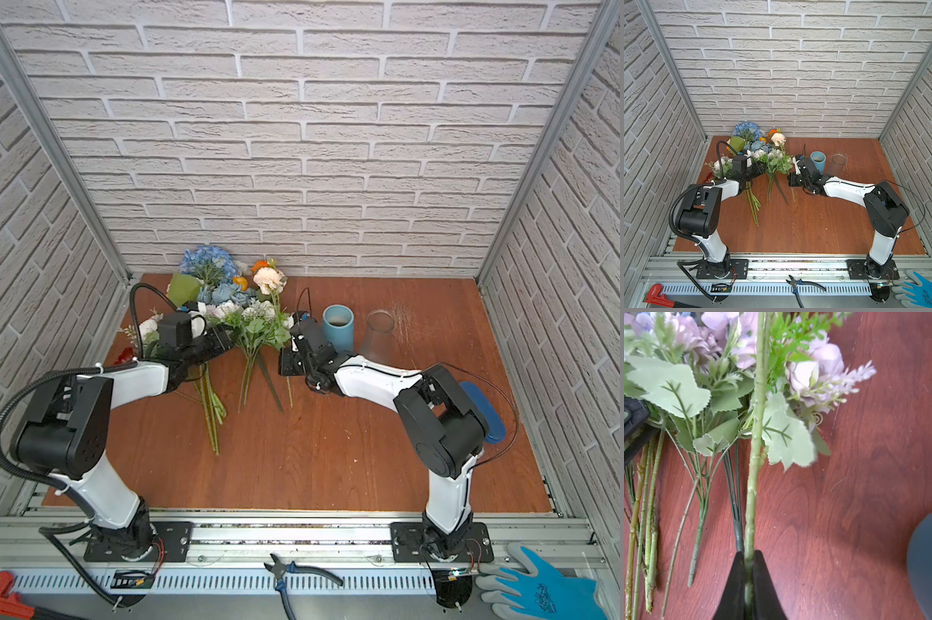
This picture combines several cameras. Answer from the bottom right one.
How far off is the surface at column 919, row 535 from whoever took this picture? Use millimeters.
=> About 140 mm.
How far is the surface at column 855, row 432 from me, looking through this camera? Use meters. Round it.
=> About 0.18 m.
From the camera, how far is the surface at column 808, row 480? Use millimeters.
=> About 184 mm.
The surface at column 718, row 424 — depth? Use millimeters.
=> About 153 mm.
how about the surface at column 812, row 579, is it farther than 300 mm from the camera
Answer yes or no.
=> No.
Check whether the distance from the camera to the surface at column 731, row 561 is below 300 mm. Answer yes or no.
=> Yes.
